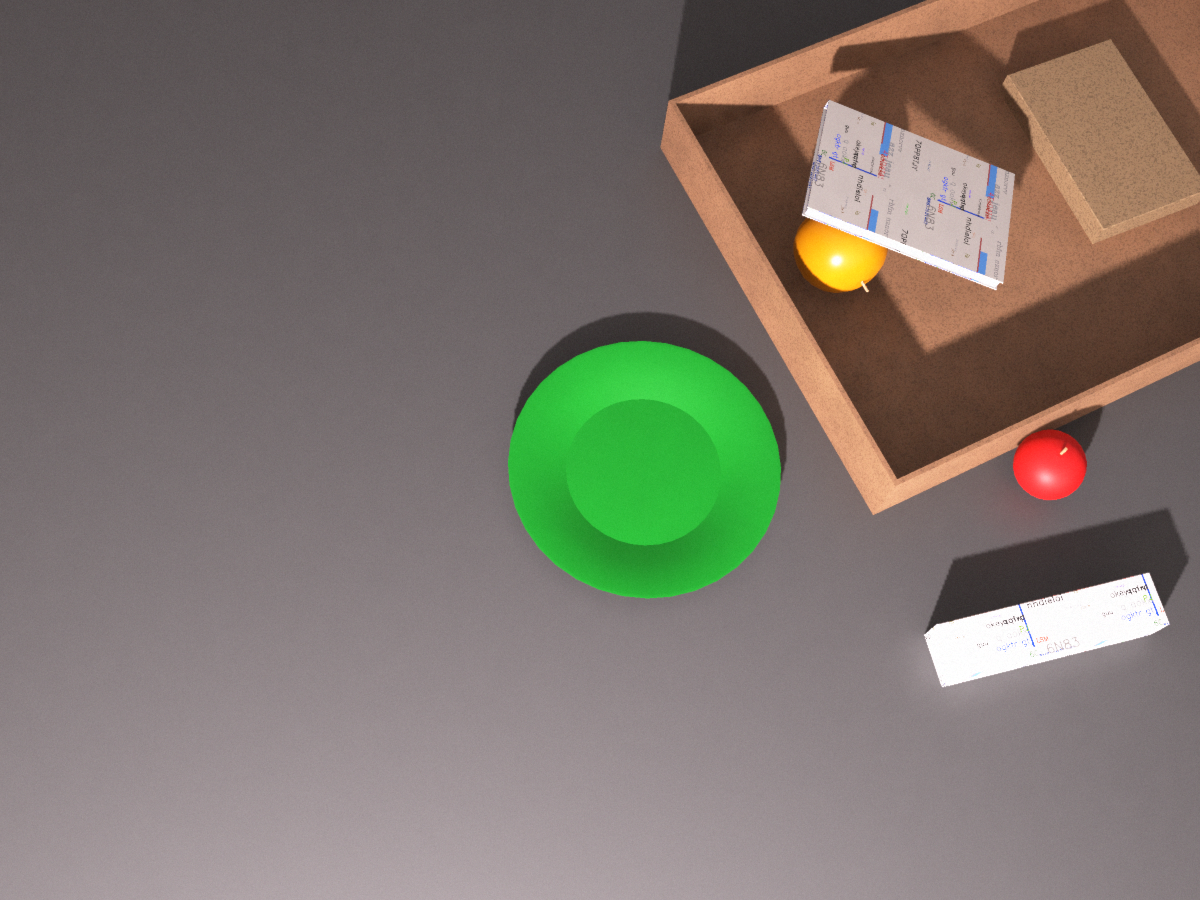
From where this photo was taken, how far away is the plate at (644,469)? 4.0 ft
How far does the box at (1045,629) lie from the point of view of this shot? 3.7 ft
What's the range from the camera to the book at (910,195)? 4.0 ft
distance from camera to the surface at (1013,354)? 4.2 ft
